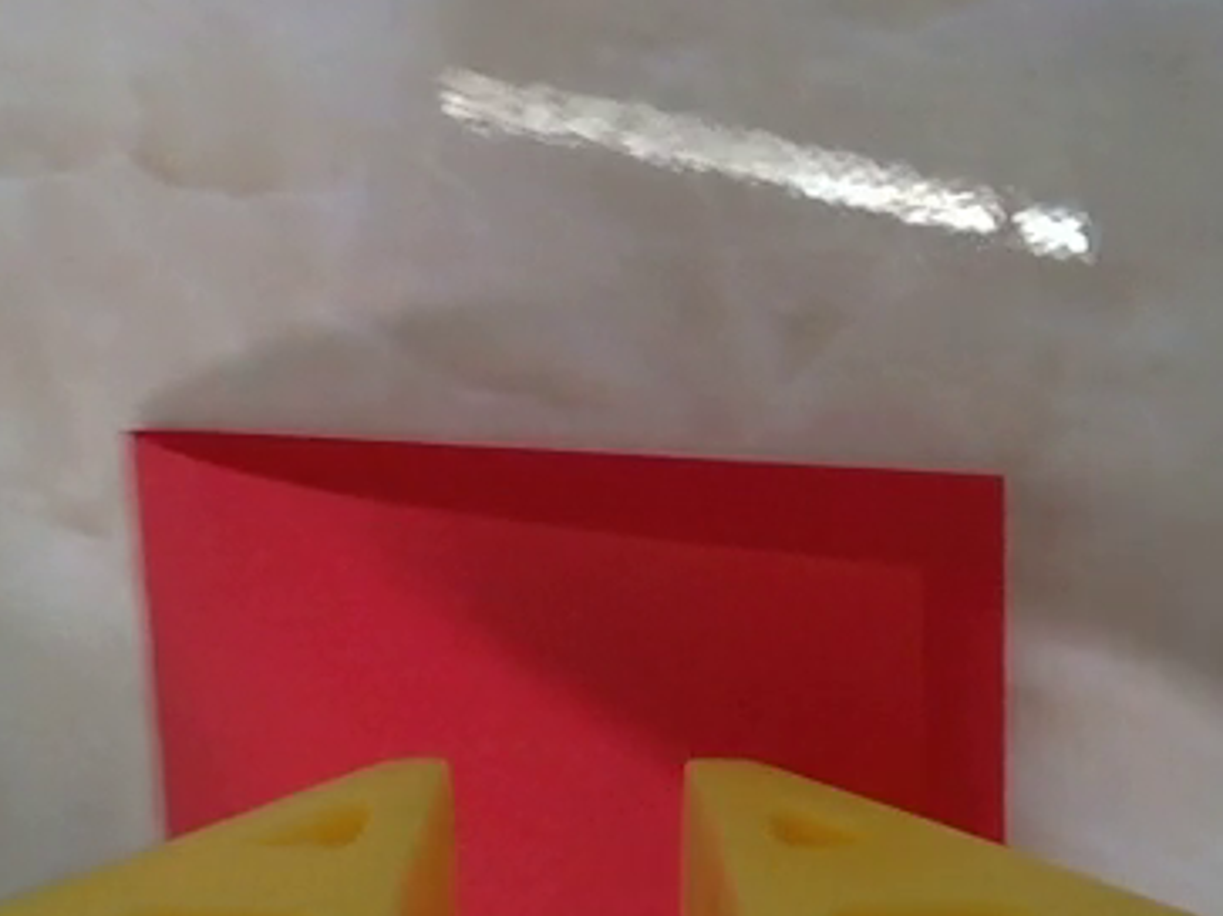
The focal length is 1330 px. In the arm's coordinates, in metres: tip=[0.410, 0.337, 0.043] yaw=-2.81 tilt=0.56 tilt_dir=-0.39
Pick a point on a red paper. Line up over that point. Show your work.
Red paper: pixel (567, 624)
Where the gripper would land: (718, 673)
Error right in the image: about -0.016 m
Error up in the image: about 0.002 m
Image right, in the arm's axes = (cos(yaw), sin(yaw)) = (cos(-2.81), sin(-2.81)) = (-0.946, -0.326)
Image up, in the arm's axes = (-sin(yaw), cos(yaw)) = (0.326, -0.946)
Move = error right * image right + error up * image up = -0.016 * (-0.946, -0.326) + 0.002 * (0.326, -0.946) = (0.016, 0.003) m
Goal = tip + move = (0.410, 0.337) + (0.016, 0.003) = (0.426, 0.340) m
Distance to move = sqrt(0.016^2 + 0.003^2) = 0.016 m
Already lined up (within 0.02 m)? 0.016 < 0.02, so yes
